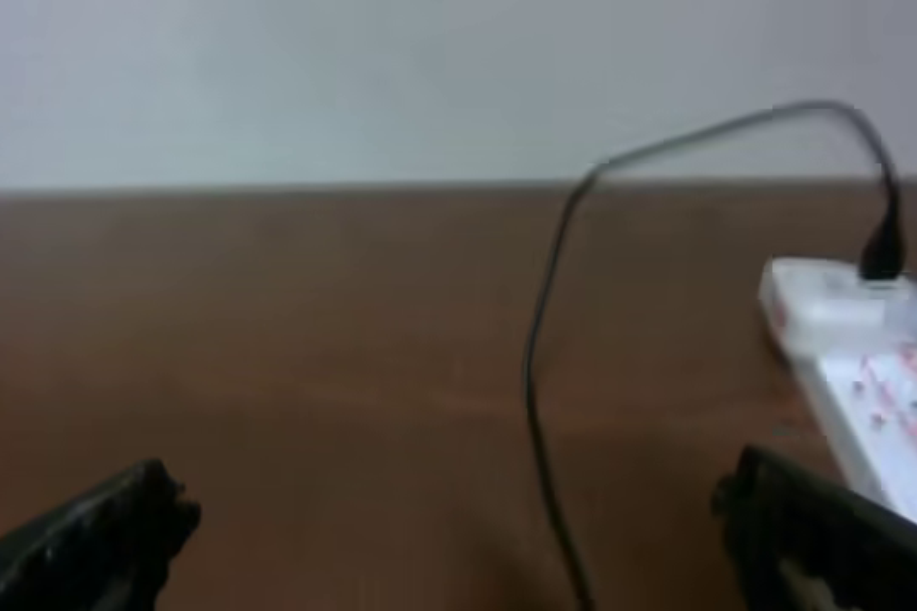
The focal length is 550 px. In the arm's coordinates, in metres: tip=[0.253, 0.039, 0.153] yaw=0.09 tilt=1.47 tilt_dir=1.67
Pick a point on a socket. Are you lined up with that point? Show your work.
Socket: at (888, 375)
Spot straight below the gripper: below the image
Error right in the image ≈ 0.213 m
Error up in the image ≈ 0.158 m
Image right, in the arm's axes = (cos(yaw), sin(yaw)) = (cos(0.09), sin(0.09)) = (0.996, 0.090)
Image up, in the arm's axes = (-sin(yaw), cos(yaw)) = (-0.090, 0.996)
Move = error right × image right + error up × image up = 0.213 × (0.996, 0.090) + 0.158 × (-0.090, 0.996) = (0.198, 0.177) m
Goal = tip + move = (0.253, 0.039) + (0.198, 0.177) = (0.451, 0.216) m
Length of the move = √(0.198² + 0.177²) = 0.266 m
Lined up (within 0.02 m)? 0.266 ≥ 0.02, so no
